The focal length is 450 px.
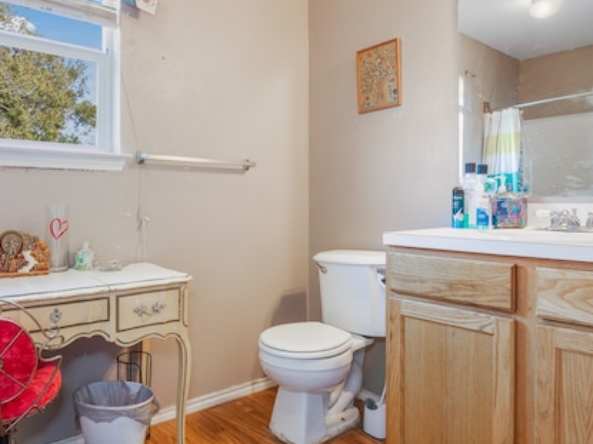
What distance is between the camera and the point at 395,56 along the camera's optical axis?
2.30 meters

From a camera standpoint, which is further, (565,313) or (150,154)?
(150,154)

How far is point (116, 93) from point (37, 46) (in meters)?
0.35

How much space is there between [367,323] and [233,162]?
1055mm

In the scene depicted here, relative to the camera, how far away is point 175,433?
2.06 metres

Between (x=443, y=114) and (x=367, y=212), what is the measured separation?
0.60m

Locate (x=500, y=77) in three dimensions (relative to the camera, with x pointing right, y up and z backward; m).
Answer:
(0.85, 0.61, -2.02)

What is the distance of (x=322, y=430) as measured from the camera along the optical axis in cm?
204

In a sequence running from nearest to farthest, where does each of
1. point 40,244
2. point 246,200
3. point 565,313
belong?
point 565,313, point 40,244, point 246,200

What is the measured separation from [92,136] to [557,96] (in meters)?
1.91

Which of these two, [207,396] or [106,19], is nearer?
[106,19]

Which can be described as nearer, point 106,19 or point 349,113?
point 106,19

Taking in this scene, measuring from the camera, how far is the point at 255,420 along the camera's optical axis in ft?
7.22

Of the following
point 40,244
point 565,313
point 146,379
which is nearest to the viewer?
point 565,313

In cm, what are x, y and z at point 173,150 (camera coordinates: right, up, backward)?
(-60, 34, -215)

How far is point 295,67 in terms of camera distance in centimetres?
270

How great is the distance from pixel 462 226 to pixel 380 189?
0.52 metres

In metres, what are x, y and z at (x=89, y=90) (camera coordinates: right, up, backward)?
(-0.93, 0.59, -1.94)

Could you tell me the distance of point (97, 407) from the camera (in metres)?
1.62

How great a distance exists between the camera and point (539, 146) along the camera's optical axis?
75.4 inches

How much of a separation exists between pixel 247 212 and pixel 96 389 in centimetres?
115

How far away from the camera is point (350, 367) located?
2.20m

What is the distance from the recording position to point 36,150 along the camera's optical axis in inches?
66.5
